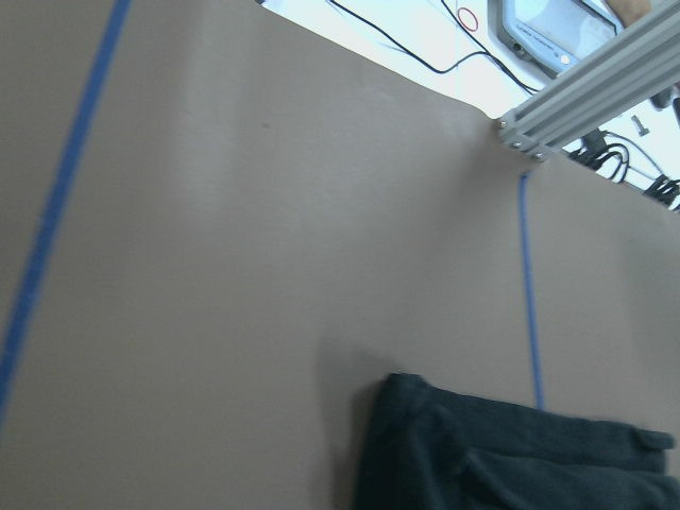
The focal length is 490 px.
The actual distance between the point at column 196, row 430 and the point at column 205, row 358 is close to 4 cm.
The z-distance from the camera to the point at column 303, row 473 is 32 cm.
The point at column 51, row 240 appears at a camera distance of 29 cm.
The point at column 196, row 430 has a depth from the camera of 30 cm.
